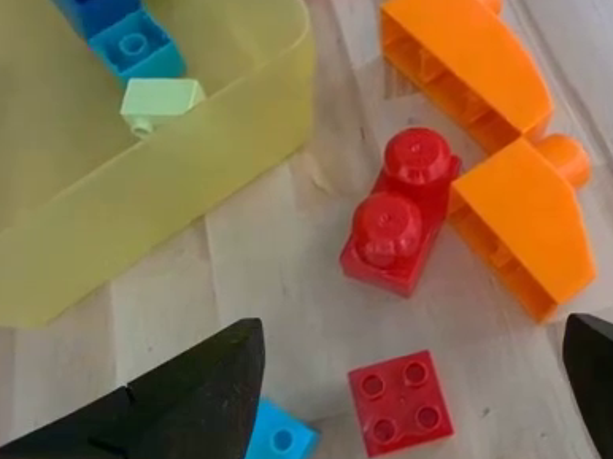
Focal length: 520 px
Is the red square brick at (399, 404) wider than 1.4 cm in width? yes
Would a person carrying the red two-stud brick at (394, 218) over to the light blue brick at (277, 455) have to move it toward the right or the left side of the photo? left
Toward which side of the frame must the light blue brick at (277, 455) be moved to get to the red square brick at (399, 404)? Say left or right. right
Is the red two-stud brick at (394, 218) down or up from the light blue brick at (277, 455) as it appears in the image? up
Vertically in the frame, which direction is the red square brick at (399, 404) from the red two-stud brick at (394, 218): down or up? down
